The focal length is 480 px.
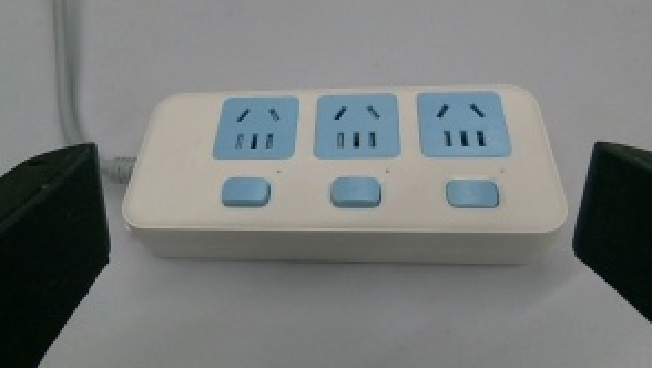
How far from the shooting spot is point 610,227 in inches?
3.49

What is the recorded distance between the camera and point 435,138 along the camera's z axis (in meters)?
0.19

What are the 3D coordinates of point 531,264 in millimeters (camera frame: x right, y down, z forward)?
(79, 31, 191)

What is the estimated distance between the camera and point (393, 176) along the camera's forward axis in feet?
0.60

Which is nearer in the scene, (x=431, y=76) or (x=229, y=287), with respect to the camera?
(x=229, y=287)

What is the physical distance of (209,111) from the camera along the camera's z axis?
0.687 feet

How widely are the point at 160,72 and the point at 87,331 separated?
146 mm

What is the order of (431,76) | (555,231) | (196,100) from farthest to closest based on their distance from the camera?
(431,76) → (196,100) → (555,231)

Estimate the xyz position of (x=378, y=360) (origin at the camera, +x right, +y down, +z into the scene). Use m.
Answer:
(0.018, 0.063, 0.176)

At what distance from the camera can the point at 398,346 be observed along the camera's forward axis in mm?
178

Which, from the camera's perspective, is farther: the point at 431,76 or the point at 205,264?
the point at 431,76

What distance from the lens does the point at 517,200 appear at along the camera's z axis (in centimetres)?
17.3

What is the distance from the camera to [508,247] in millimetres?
175

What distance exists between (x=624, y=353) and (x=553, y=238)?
45 mm

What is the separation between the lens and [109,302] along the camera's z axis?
19.6 centimetres

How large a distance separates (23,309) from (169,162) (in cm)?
13.3

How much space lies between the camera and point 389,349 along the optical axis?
7.01 inches

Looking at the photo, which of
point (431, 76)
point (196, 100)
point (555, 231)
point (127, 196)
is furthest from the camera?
point (431, 76)

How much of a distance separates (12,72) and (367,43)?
0.21 metres

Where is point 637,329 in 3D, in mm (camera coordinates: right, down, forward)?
(109, 51, 175)

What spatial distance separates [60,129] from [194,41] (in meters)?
0.09

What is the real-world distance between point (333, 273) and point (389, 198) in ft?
0.13
